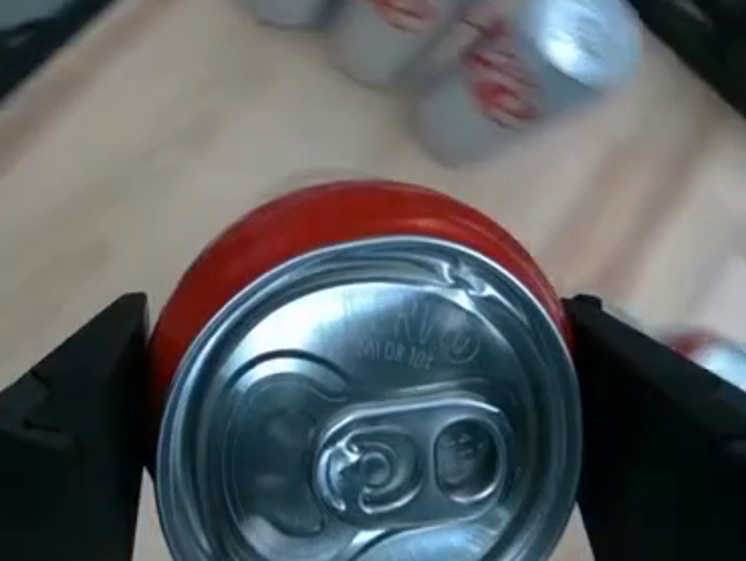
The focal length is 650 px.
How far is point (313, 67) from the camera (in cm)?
39.3
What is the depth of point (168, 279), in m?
0.345
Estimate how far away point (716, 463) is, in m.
0.063
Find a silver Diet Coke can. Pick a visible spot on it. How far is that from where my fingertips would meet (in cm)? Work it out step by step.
Where the fingertips would meet: at (360, 329), depth ≈ 10.9 cm
Silver Diet Coke can: at (545, 57), depth ≈ 29.4 cm
Ahead = object depth − fingertip depth = 29.4 − 10.9 = 18.5 cm
Right of the fingertips ≈ 10.2 cm
Down from the fingertips ≈ -9.1 cm
Total distance = √(ahead² + right² + down²) = √(18.5² + 10.2² + (-9.1)²) = 23.0 cm
